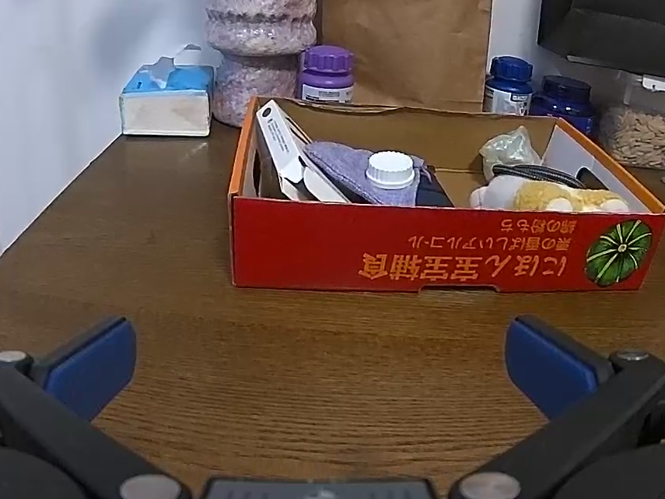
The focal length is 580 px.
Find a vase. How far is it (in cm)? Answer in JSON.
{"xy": [263, 4], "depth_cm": 60.7}
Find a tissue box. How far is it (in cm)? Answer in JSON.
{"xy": [163, 99], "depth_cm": 62.3}
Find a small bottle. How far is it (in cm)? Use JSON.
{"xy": [323, 64], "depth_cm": 63.4}
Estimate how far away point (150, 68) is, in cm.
62.1
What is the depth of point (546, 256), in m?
0.389
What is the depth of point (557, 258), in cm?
39.1
